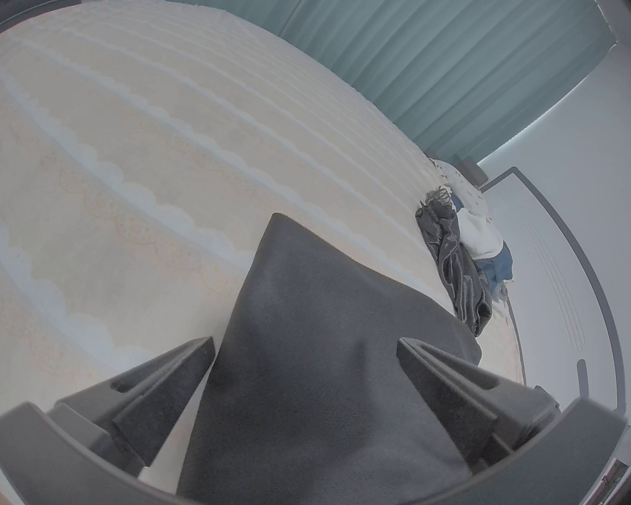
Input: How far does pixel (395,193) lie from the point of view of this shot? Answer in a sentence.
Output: It's 0.340 meters away.
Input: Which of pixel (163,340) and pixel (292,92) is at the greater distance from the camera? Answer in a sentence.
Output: I think pixel (292,92).
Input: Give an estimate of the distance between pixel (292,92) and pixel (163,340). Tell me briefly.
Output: Estimated: 0.414 meters.
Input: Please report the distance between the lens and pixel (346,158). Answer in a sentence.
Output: I'd estimate 0.280 meters.
